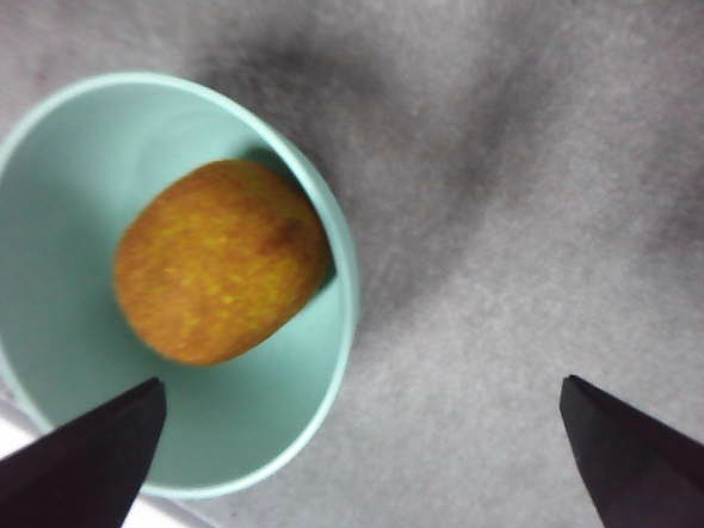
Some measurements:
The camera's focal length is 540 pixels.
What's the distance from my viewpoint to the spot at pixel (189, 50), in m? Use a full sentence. Measured from the camera, the spot at pixel (189, 50) is 0.193 m away.
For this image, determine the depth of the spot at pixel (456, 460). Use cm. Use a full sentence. Measured from the camera, the spot at pixel (456, 460) is 19.3 cm away.
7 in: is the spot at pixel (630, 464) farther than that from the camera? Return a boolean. false
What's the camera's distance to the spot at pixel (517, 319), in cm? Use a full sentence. From where the picture was taken, the spot at pixel (517, 319) is about 17.7 cm away.
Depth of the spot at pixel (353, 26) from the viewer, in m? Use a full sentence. In camera coordinates, the spot at pixel (353, 26) has a depth of 0.175 m.
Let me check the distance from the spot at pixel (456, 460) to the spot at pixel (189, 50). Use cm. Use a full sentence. The vector from the spot at pixel (456, 460) to the spot at pixel (189, 50) has a length of 17.5 cm.
